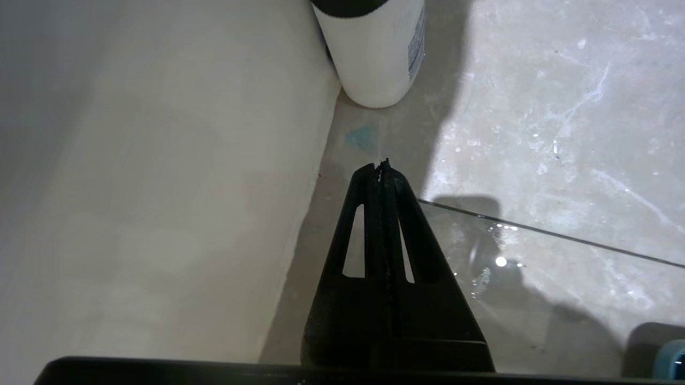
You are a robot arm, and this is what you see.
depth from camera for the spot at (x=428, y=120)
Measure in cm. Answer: 22.4 centimeters
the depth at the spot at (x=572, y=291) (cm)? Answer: 20.8 centimeters
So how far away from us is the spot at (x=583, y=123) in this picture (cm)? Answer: 21.5 centimeters
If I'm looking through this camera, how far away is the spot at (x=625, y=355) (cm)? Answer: 20.2 centimeters
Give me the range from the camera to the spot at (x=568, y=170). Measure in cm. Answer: 21.4 centimeters
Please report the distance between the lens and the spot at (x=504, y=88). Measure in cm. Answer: 22.1 centimeters
